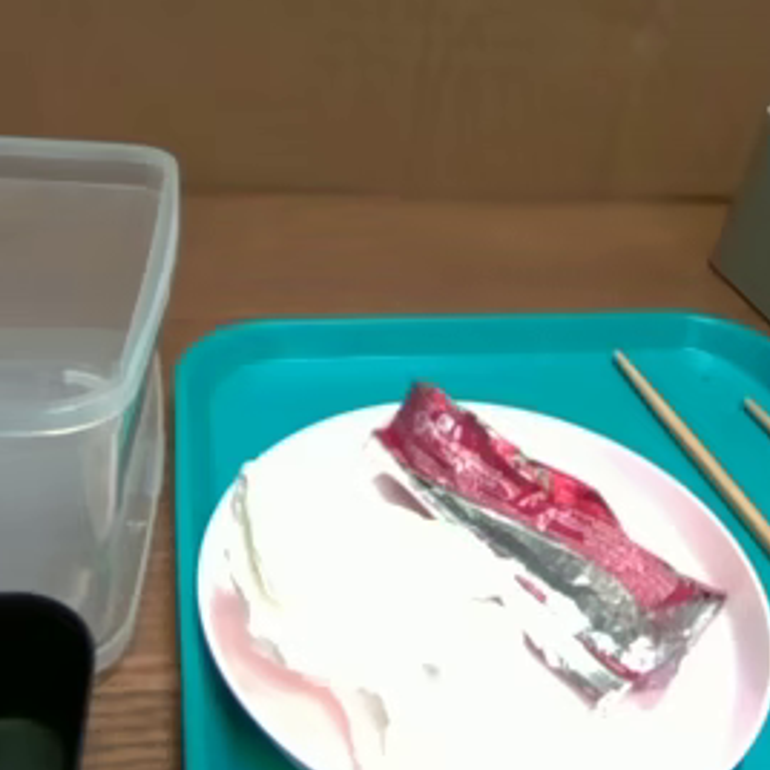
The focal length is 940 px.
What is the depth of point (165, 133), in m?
0.576
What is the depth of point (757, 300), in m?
0.541
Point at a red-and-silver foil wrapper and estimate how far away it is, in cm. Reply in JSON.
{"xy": [624, 607], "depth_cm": 28.7}
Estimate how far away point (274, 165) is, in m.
0.600
